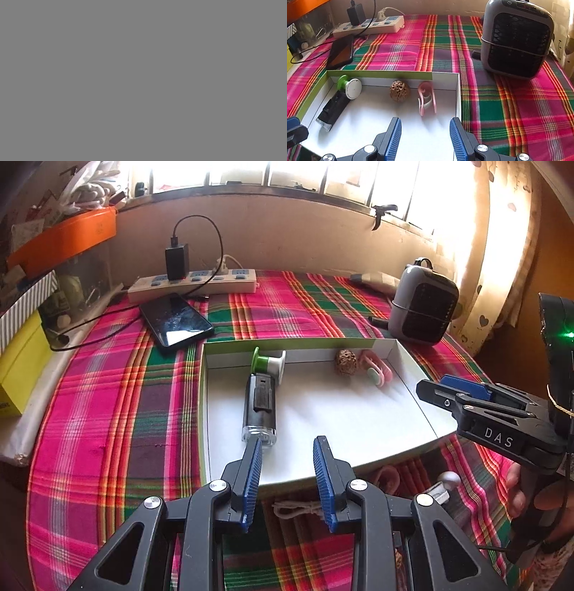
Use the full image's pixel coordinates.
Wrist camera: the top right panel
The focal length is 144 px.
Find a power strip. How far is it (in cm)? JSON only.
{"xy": [369, 25], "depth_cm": 38.2}
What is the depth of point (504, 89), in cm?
20.9
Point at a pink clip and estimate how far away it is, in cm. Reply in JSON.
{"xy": [426, 100], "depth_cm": 19.3}
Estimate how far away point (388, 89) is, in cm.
22.8
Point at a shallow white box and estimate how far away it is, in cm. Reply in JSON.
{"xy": [369, 122], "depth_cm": 18.8}
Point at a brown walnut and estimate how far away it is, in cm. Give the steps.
Pixel: (400, 91)
Opposite edges: (391, 85), (407, 97)
Size in pixels = sqrt((407 - 391)^2 + (97 - 85)^2) = 20 px
Real size ≈ 2.8 cm
Depth = focal length * real size / size in pixels = 144 * 2.8 / 20 = 20.2 cm
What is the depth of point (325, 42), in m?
0.423
